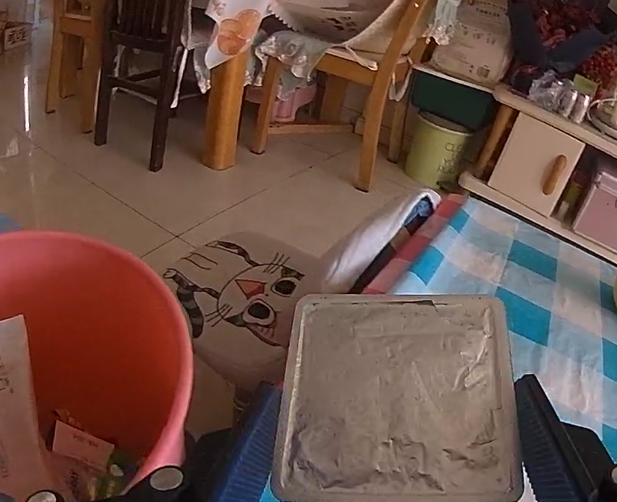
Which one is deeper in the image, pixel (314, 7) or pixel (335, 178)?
Pixel (335, 178) is deeper.
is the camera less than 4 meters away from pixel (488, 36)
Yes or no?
Yes.
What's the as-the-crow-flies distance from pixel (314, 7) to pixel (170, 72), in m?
About 0.49 meters apart.
